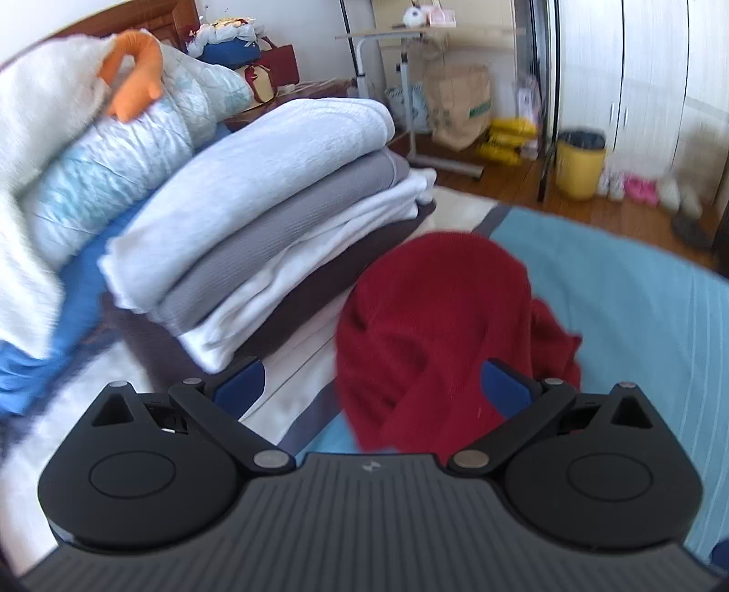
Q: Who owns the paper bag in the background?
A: I can't tell from the photo who owns the paper bag.
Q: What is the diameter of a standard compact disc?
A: A standard compact disc is 12 centimetres in diameter.
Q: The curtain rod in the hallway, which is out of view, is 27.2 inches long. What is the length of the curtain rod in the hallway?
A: The curtain rod in the hallway is 27.2 inches long.
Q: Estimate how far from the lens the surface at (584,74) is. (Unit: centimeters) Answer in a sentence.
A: From where the picture was taken, the surface at (584,74) is about 110.5 cm away.
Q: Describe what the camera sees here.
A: The view is of a bedroom, looking over a dark gripper at a bed with a striped, blue-toned cover. A crumpled dark red cloth lies on the bed beside a stack of folded cloths in white, grey and dark shades. Behind the bed there is a wooden floor with shoes, a yellow bin, a paper bag and white cabinet doors.
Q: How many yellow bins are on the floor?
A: One
